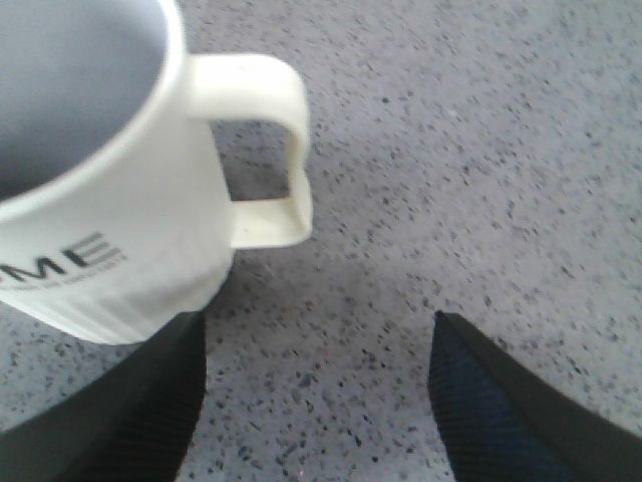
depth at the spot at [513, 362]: 0.085 metres
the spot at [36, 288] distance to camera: 0.114 metres
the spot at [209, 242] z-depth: 0.148 metres
